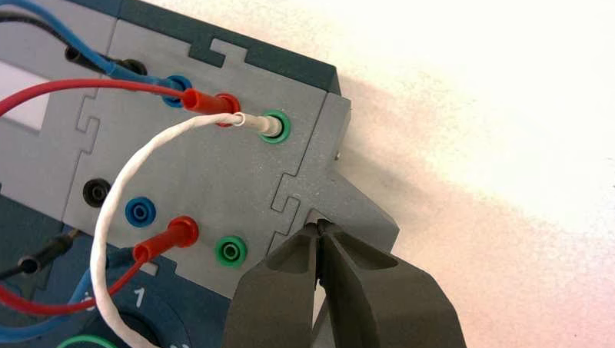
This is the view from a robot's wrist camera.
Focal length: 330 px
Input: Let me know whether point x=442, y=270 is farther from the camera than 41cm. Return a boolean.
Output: false
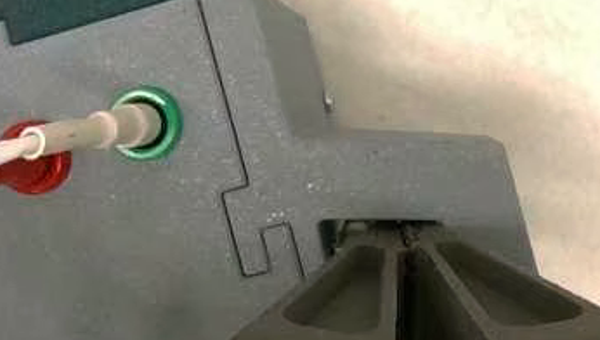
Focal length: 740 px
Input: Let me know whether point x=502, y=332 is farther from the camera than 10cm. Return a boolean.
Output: false
